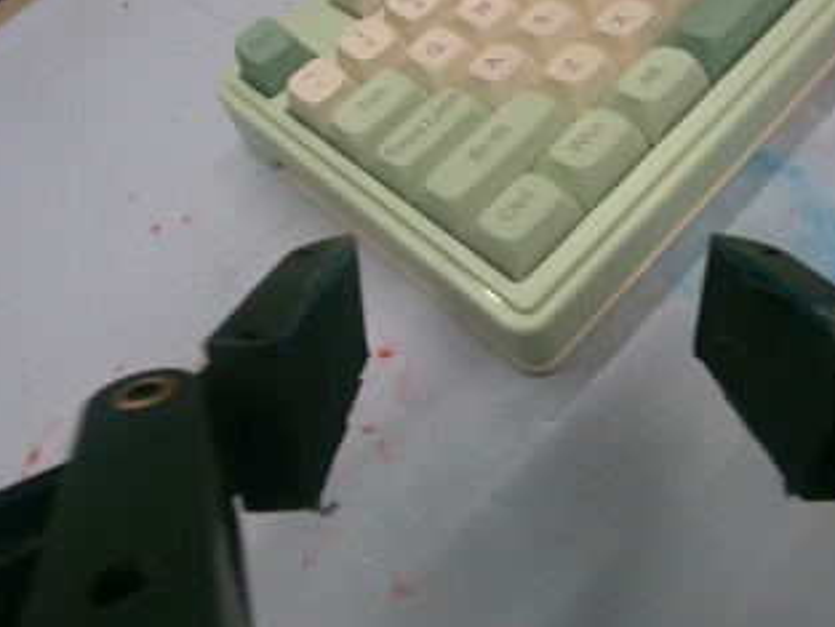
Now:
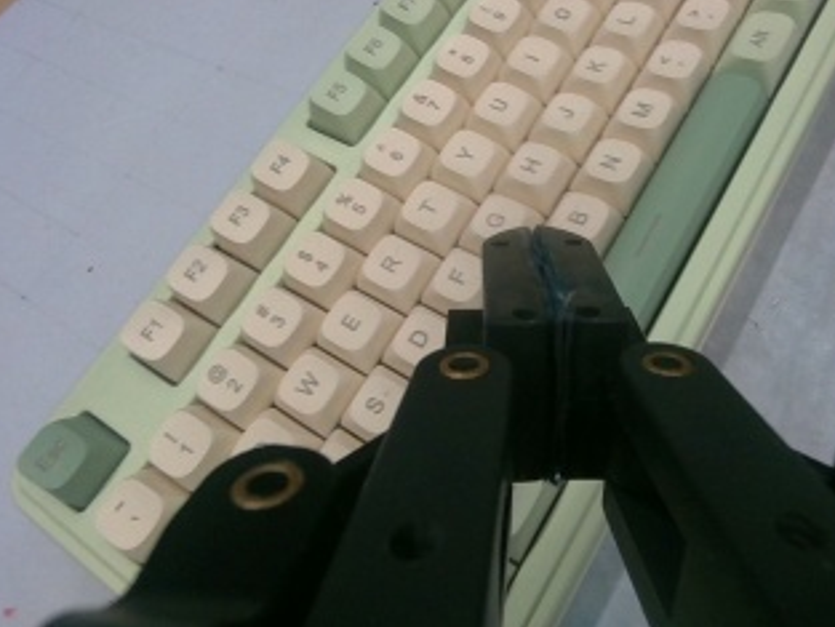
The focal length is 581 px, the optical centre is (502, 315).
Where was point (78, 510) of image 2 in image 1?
[269, 97]
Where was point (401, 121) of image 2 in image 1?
out of view
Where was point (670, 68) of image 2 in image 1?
out of view
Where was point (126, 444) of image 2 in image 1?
[316, 57]
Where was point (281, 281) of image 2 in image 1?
out of view
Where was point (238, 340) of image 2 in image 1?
out of view
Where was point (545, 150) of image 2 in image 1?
out of view
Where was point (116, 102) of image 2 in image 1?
out of view
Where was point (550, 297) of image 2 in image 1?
on the gripper
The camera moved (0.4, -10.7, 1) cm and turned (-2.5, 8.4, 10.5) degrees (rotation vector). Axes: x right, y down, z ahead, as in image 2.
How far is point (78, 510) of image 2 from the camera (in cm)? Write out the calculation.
In image 1: (269, 97)
Lens distortion: small
With the camera's turn undone = (269, 97) rotated by (2.5, -8.4, -10.5) degrees = (115, 108)
Shift in y = 108 - 510 = -402 px
Pixels from centre = 108 - 315 = -207 px
Depth = (focal length × move down - pixels from centre × move ahead) / shift = (581 × (-10.7) - (-207) × 1) / (-402) = (-6216.7 - (-207)) / (-402) = -6009.7 / (-402) = 14.9 cm
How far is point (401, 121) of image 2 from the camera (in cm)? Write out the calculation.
In image 1: out of view, so can't triangulate
Depth by eye ≈ 17.0 cm
